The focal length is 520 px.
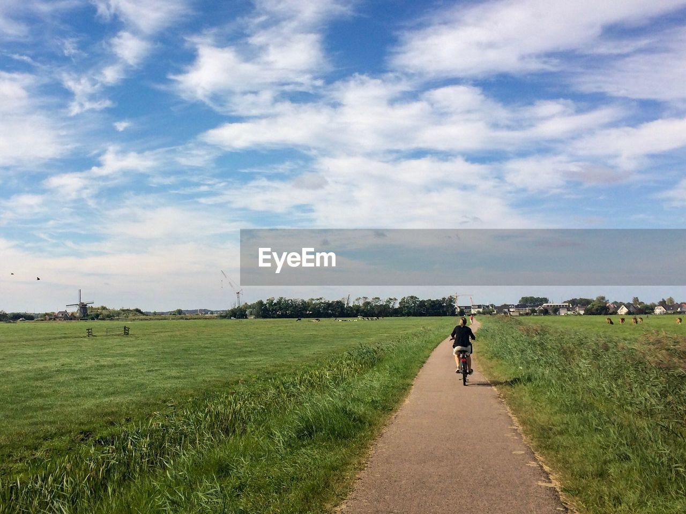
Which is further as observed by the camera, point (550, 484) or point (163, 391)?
point (163, 391)

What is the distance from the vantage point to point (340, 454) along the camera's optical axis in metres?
8.29

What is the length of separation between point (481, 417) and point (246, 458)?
5121mm

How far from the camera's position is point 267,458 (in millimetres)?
8594

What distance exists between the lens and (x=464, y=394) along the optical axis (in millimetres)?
14297

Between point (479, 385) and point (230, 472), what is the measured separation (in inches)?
391

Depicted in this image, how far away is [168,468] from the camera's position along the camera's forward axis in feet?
30.4

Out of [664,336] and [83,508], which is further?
[664,336]

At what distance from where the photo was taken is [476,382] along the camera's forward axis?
16891 millimetres

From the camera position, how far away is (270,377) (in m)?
25.0

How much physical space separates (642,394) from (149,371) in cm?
2425

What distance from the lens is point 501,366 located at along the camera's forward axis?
2023cm

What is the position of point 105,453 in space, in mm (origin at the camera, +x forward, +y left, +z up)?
(11867, 5416, -4488)

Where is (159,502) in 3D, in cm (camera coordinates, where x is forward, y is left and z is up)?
(715, 251, -337)

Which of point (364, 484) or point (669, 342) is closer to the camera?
point (364, 484)

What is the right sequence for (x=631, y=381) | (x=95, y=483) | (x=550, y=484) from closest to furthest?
(x=550, y=484) < (x=95, y=483) < (x=631, y=381)

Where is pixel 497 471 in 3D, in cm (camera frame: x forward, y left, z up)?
(733, -218, -302)

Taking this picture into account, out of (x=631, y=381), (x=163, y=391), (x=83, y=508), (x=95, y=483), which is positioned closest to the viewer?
(x=83, y=508)

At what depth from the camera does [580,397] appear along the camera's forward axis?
12.3m

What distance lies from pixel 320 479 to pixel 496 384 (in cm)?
1070

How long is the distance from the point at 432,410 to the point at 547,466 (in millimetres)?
4355

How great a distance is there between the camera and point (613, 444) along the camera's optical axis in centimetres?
811

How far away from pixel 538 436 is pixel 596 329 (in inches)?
2234
